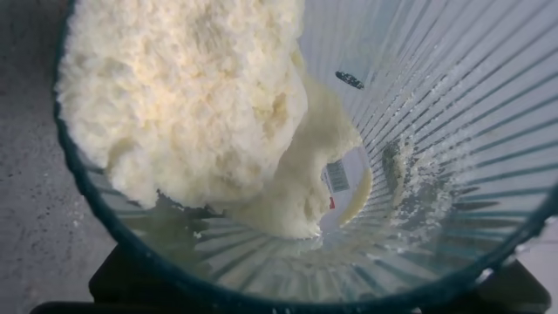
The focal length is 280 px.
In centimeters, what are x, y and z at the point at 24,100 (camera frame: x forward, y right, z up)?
(19.1, -17.2, 4.1)

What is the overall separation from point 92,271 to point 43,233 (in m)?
0.07

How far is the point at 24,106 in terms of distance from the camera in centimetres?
19.1

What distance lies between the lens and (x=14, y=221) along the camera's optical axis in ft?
0.61

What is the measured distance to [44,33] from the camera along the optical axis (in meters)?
0.20

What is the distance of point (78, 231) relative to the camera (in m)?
0.24

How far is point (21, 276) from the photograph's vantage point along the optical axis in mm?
193

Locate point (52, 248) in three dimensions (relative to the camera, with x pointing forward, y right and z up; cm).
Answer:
(21.5, -17.2, -6.8)

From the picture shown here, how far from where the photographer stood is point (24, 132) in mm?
192

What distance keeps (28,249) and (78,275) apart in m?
0.05

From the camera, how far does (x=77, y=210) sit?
236 mm

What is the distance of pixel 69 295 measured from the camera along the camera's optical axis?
23.0cm

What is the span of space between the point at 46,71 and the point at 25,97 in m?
0.03

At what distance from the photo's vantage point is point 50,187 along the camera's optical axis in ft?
0.69

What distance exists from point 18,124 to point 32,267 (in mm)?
101

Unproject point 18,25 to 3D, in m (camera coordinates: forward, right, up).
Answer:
(0.186, -0.171, 0.089)

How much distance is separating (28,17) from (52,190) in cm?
12.3
